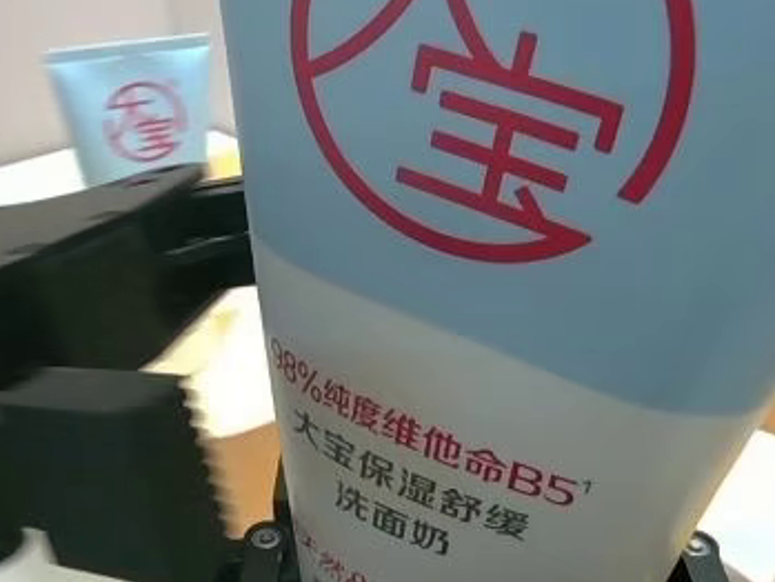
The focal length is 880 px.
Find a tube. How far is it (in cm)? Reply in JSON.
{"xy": [132, 98], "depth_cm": 41.7}
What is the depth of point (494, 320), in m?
0.085
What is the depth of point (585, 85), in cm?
7.0
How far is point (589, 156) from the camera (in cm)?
7.3
